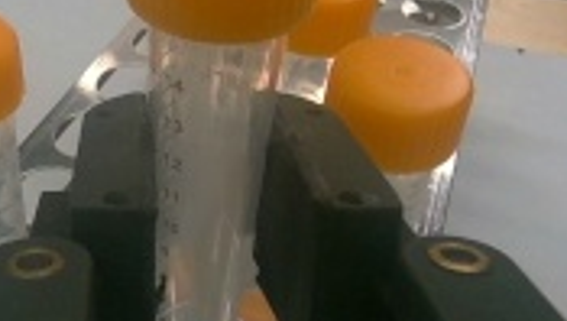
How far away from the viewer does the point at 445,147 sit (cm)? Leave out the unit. 11.0
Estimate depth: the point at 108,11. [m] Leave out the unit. 0.353
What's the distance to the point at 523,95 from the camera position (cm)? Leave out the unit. 33.8
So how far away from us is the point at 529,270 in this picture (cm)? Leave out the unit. 26.0
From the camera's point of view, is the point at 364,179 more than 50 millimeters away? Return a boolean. true
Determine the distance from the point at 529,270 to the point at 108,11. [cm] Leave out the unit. 22.7
